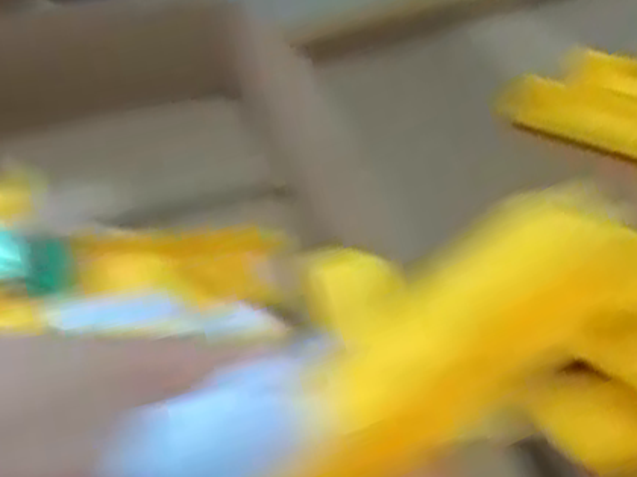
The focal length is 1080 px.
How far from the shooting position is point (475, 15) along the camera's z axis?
80.8cm

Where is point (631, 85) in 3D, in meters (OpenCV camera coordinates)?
(0.204, -0.100, 0.688)

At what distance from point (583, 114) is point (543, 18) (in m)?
0.197

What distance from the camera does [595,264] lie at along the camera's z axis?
0.694 feet

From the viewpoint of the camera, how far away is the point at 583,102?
66.3 cm

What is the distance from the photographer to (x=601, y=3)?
84.3 centimetres

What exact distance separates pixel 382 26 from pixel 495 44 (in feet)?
0.348

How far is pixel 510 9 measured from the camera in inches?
32.18

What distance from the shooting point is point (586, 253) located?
20.9cm

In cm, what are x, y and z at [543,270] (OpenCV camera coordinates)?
(4.4, 0.6, 20.7)

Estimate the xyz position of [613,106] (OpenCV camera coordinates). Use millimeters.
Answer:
(187, -84, 670)

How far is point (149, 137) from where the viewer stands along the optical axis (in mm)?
665

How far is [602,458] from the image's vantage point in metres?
0.473

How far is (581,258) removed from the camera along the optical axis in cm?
20.9
